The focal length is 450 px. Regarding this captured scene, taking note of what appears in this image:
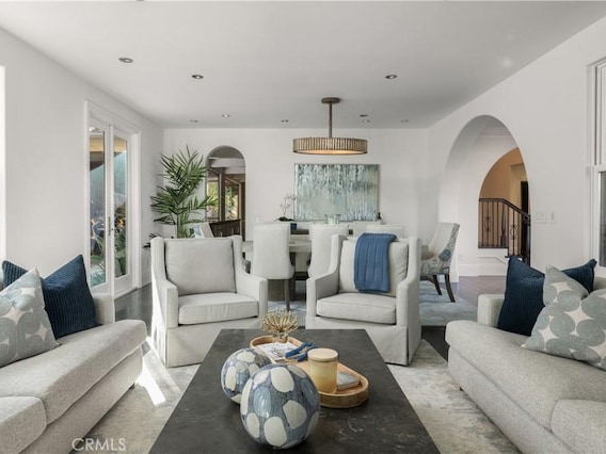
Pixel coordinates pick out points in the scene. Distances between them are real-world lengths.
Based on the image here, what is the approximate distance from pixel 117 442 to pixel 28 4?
280 centimetres

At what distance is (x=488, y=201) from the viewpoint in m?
9.03

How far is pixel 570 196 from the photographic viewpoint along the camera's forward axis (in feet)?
11.8

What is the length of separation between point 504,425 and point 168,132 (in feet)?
22.5

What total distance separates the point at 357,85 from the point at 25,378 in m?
4.11

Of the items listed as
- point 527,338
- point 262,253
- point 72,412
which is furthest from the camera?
point 262,253

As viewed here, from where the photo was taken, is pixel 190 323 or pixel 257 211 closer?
pixel 190 323

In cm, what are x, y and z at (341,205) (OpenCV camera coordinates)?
(68, -38, 782)

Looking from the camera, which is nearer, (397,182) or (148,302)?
(148,302)

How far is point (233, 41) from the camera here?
3.54 meters

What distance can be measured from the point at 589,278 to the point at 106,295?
114 inches

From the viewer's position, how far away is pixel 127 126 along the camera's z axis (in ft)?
19.6

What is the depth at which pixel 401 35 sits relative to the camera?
11.2 feet

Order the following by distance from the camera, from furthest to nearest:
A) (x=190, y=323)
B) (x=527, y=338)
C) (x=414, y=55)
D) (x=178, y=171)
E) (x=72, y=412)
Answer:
1. (x=178, y=171)
2. (x=414, y=55)
3. (x=190, y=323)
4. (x=527, y=338)
5. (x=72, y=412)

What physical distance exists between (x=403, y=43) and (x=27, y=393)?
340cm

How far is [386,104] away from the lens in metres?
5.81

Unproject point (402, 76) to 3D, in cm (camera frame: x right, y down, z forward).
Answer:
(100, -152, 450)

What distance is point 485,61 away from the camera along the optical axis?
4.04 meters

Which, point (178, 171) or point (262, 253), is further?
point (178, 171)

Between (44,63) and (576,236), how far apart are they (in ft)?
15.5

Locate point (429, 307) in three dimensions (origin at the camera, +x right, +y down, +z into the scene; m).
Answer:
(1.49, 0.95, 5.26)

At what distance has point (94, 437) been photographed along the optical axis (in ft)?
7.35

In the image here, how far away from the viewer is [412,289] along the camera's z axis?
340 cm
